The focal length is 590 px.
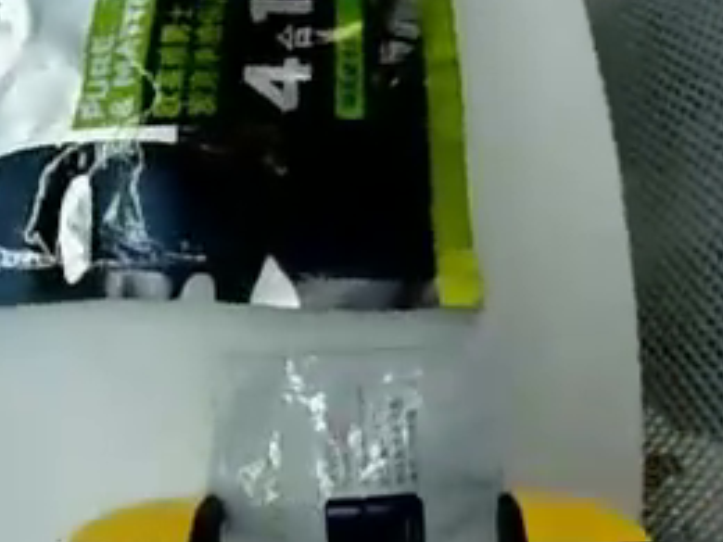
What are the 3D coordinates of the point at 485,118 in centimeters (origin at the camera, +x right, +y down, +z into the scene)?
(3.0, -3.7, 13.8)

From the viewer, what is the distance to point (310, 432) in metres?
0.125

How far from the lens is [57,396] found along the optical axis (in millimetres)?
123

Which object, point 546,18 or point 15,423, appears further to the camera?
point 546,18

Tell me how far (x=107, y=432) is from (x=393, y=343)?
0.069m

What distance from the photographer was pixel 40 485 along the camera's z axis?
11.9 cm

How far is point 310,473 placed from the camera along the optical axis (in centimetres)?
12.4

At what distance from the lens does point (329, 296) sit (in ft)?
0.419

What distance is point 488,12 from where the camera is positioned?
0.142 m

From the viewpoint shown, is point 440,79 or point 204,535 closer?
point 204,535

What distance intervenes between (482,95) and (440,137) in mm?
17

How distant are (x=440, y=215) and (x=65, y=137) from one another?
92mm

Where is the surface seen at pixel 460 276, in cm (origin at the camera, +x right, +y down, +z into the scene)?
(2.2, 0.1, 13.1)

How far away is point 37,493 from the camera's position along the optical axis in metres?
0.119

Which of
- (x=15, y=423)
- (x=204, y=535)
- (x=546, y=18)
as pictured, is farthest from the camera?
(x=546, y=18)

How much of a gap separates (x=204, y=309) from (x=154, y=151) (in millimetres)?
39

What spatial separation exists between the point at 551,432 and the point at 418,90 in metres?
0.087

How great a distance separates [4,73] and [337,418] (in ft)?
0.405

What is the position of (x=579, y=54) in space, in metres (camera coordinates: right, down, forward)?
(0.059, -0.057, 0.143)

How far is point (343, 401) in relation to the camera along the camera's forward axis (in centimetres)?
12.7

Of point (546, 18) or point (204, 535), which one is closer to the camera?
point (204, 535)

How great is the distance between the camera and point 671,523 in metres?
0.142

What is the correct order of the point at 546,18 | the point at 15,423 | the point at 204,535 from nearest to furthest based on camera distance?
the point at 204,535
the point at 15,423
the point at 546,18
